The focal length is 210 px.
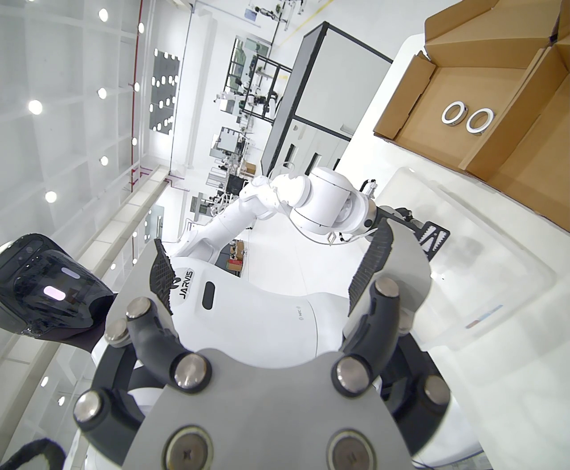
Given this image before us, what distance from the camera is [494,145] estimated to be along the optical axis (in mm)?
314

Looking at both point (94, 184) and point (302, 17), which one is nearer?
point (302, 17)

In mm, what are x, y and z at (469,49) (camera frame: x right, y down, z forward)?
(401, -366, 382)

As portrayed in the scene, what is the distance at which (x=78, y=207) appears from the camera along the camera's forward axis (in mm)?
4243

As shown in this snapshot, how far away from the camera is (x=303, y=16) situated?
381.6cm

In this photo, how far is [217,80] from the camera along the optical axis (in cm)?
468.2

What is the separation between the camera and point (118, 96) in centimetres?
440.5

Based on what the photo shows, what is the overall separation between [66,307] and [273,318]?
1.315 feet

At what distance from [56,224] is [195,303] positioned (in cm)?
513.6

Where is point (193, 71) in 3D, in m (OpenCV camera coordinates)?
(-1.764, -3.474, 4.628)

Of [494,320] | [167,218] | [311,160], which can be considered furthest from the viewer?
[167,218]

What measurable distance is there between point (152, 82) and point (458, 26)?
6.12 m

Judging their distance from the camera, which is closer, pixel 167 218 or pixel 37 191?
pixel 37 191

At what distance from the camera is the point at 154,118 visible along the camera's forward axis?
518.5 cm

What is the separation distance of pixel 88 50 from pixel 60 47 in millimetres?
565

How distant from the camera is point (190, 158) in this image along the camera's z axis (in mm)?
5579

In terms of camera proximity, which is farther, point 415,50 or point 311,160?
point 311,160

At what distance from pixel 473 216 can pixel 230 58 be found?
562.1 cm

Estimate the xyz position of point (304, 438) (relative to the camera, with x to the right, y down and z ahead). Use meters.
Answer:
(0.007, 0.048, 0.047)

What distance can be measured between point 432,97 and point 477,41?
157 mm

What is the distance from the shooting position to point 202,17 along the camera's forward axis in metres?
4.14

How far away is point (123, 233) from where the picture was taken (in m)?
4.75

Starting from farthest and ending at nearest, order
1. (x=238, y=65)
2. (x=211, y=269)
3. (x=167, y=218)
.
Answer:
1. (x=167, y=218)
2. (x=238, y=65)
3. (x=211, y=269)
